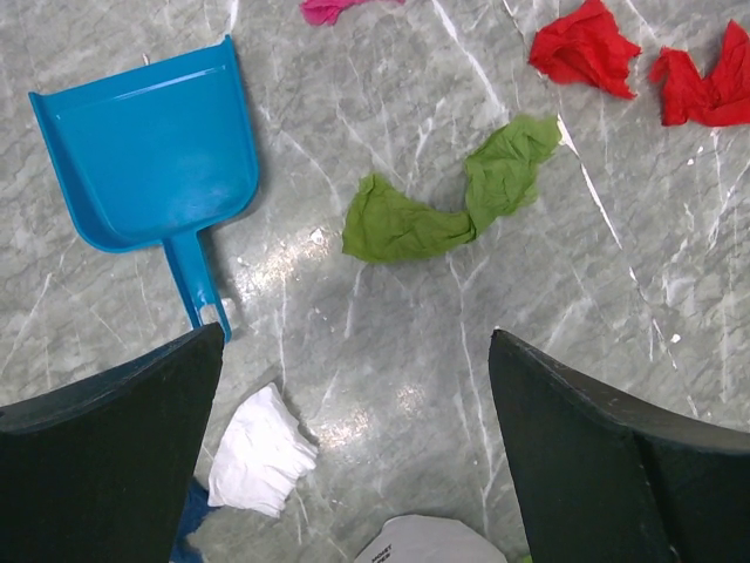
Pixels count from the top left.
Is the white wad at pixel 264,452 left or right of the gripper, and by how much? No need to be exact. 7 centimeters left
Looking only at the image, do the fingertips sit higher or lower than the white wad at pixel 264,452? higher
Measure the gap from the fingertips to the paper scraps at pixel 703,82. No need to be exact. 30 centimeters
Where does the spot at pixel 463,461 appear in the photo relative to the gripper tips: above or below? below
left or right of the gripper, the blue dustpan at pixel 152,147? left
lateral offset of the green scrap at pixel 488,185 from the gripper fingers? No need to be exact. 8 centimeters right
